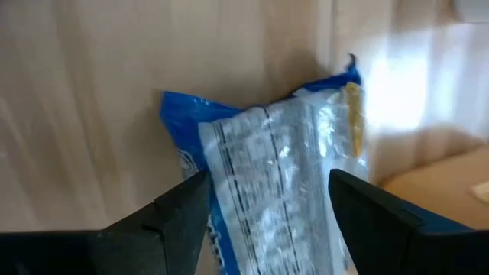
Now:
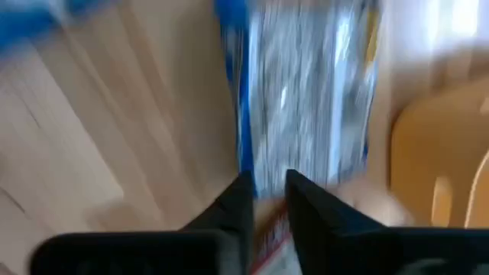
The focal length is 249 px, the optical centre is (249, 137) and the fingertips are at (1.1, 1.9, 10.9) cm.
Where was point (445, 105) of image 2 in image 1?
[429, 182]
